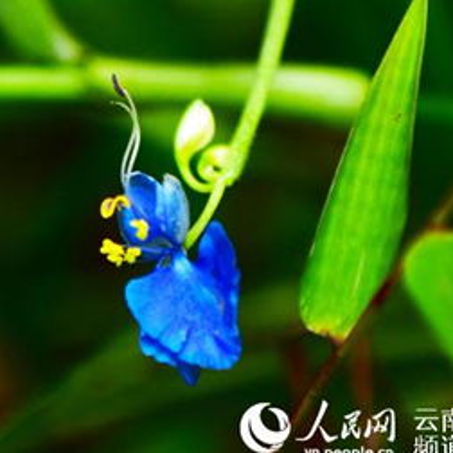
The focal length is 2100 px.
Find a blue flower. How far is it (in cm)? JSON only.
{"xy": [177, 279], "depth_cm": 13.5}
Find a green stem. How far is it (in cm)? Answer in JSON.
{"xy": [265, 65], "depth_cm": 14.1}
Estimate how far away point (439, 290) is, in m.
0.16
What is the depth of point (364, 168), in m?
0.14
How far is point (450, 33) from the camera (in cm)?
19.5
